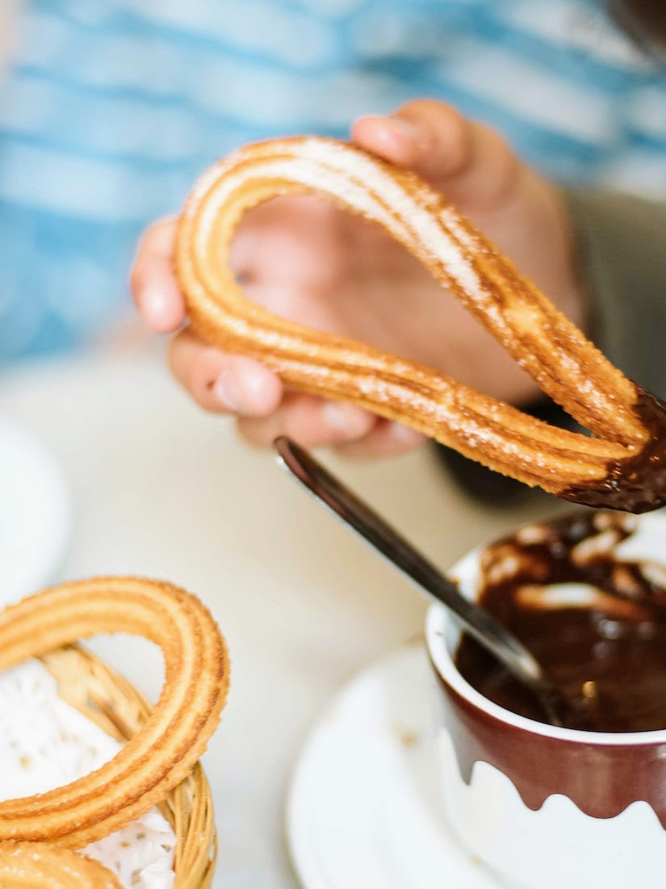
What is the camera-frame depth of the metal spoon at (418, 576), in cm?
47.8
